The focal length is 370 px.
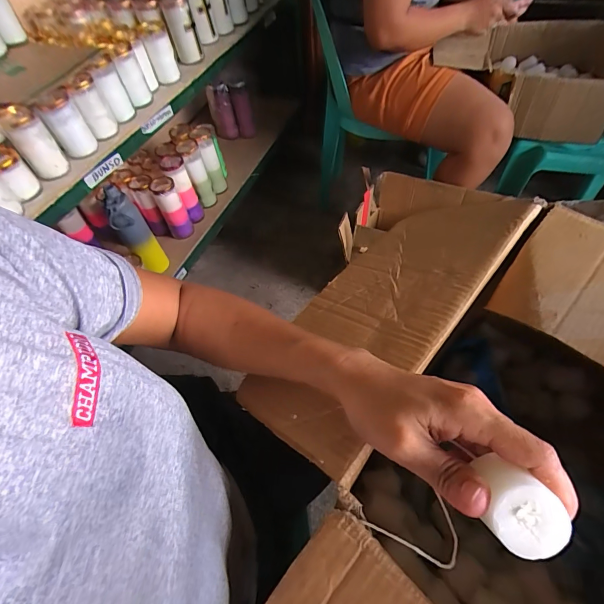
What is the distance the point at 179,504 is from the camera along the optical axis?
0.752ft

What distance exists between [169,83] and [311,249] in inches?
27.08

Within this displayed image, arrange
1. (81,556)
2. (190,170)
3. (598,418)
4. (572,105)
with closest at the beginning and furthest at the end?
(81,556), (598,418), (572,105), (190,170)

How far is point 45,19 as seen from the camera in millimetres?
989

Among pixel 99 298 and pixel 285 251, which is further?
pixel 285 251

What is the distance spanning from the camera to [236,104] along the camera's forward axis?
1.507 m

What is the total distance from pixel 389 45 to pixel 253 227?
0.741 meters

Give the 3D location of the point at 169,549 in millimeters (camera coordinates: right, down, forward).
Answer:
(-77, 143, 212)

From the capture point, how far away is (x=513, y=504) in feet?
0.578

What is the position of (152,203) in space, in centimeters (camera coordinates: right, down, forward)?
(-46.3, -30.6, 113.7)

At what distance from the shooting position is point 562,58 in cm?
108.4

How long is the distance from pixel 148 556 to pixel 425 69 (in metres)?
1.102

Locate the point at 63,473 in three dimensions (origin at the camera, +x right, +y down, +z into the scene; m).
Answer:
(-0.131, 0.095, 0.202)

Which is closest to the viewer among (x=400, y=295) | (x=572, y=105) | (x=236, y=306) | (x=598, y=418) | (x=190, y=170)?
(x=236, y=306)

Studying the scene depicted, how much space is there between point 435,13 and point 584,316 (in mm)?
864

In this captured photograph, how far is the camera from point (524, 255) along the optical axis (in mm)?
408

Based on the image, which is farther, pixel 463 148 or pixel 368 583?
pixel 463 148

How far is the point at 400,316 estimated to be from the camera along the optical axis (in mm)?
368

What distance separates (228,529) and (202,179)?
1.156 m

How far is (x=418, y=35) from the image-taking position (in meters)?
0.880

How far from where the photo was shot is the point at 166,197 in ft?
3.604

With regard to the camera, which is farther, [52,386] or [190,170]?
[190,170]

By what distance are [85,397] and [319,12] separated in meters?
1.202
